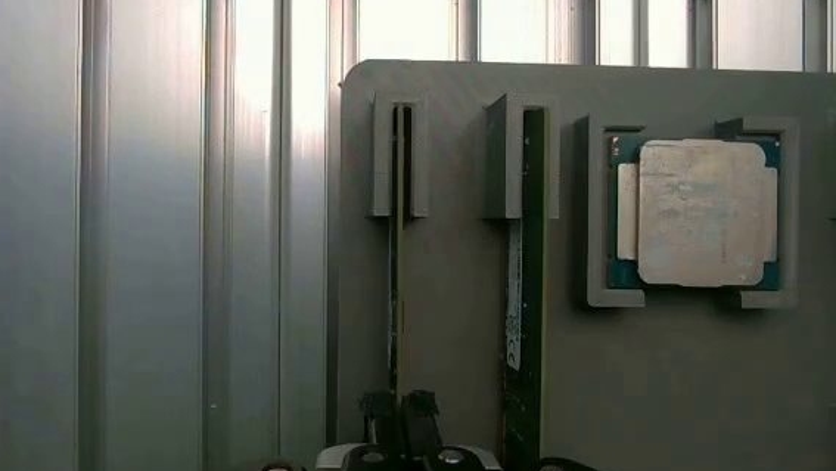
For my lab report, what is the width of the square silver processor? Tell me briefly.
Maybe 4.3 centimetres.

distance camera the square silver processor
Answer in a sentence.
The square silver processor sits about 17.0 centimetres away.

